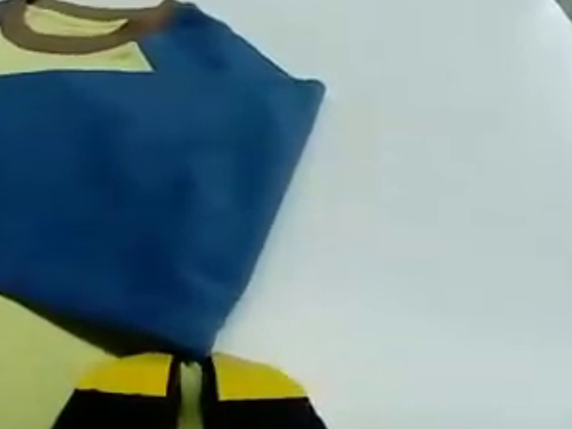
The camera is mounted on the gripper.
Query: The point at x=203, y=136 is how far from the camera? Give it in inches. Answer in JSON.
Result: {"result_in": 6.7}
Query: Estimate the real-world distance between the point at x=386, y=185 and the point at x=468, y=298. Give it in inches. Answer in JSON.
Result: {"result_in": 2.5}
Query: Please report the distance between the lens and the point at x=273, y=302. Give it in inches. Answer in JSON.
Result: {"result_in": 5.5}
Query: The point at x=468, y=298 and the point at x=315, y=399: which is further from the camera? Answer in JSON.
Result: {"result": "point at x=468, y=298"}
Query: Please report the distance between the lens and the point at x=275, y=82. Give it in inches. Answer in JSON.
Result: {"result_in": 7.9}
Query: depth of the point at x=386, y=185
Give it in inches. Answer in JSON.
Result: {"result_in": 7.1}
